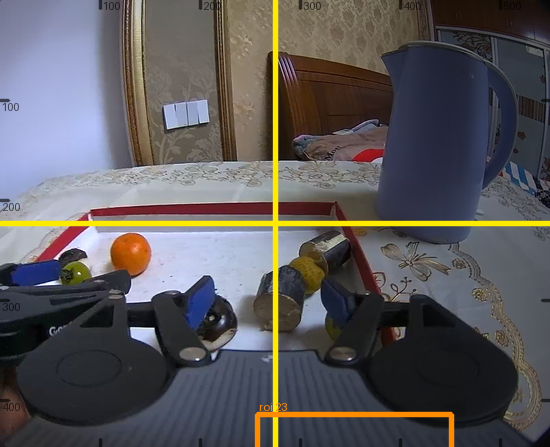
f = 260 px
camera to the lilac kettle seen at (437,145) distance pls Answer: 22.2 centimeters
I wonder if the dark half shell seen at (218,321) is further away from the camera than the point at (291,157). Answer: no
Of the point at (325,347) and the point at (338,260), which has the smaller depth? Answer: the point at (325,347)
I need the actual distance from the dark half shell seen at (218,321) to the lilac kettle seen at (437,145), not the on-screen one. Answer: 26.5 centimeters
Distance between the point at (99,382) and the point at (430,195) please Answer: 30.4 centimeters
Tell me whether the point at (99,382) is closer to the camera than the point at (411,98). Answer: yes
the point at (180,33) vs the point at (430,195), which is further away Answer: the point at (180,33)
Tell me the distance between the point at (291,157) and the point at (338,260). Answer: 93.6 centimeters
